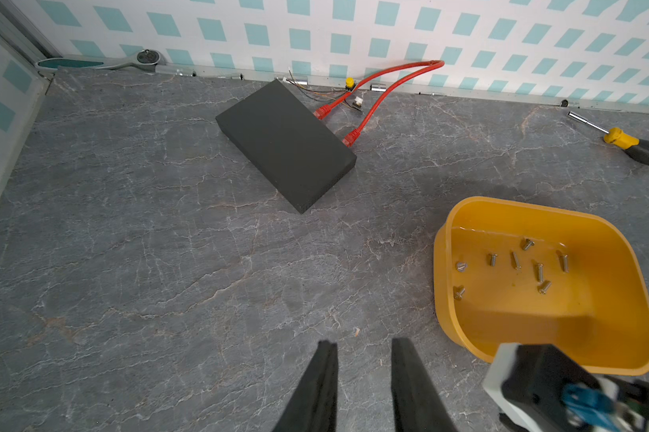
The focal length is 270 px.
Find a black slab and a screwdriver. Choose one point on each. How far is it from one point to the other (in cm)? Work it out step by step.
Black slab: pixel (286, 145), depth ≈ 33.7 cm
Screwdriver: pixel (639, 150), depth ≈ 46.2 cm
Offset in the image plane ≈ 58.1 cm
Depth offset = 46.2 - 33.7 = 12.5 cm
Straight-line distance = sqrt(offset in the image plane^2 + depth offset^2) = sqrt(58.1^2 + 12.5^2) = 59.4 cm
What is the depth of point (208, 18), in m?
0.353
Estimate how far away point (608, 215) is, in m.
0.425
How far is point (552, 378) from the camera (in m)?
0.131
